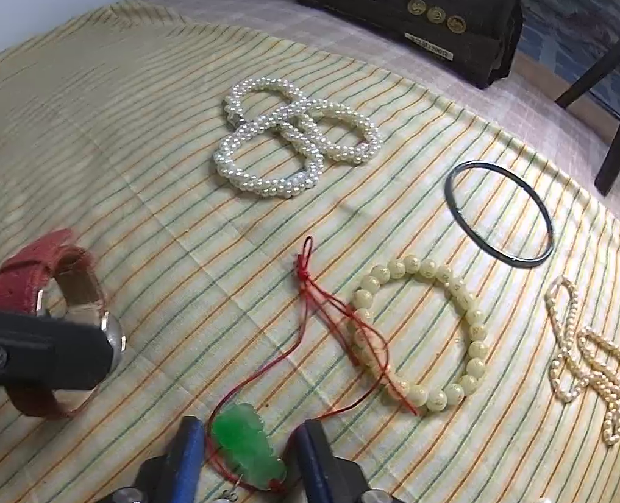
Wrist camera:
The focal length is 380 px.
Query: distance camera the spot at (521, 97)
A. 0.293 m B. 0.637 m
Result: A.
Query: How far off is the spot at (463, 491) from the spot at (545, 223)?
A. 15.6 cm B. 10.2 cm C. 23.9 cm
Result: A.
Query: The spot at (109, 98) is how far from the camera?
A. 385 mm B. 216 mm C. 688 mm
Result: B.
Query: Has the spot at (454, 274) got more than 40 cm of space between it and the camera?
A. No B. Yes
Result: A.
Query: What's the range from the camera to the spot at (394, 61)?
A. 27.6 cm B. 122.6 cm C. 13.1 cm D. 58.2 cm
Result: A.
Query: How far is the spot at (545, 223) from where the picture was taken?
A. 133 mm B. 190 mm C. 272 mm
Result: B.
